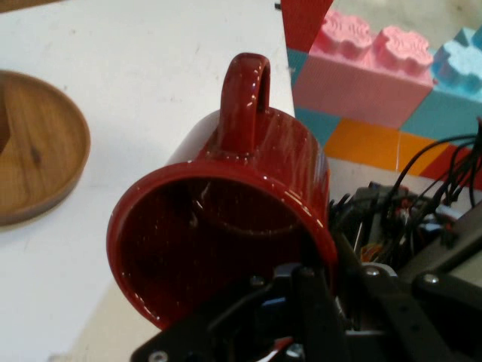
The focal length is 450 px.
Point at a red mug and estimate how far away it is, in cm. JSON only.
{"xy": [235, 207], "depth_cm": 23.4}
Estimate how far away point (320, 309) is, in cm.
11.2
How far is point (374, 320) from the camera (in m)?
0.12
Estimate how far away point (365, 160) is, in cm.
126.8
